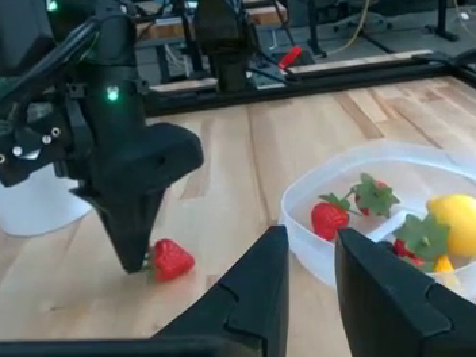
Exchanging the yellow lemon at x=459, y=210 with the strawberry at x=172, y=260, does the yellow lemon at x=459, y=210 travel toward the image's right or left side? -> left
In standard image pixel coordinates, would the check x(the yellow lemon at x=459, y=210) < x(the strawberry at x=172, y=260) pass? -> no
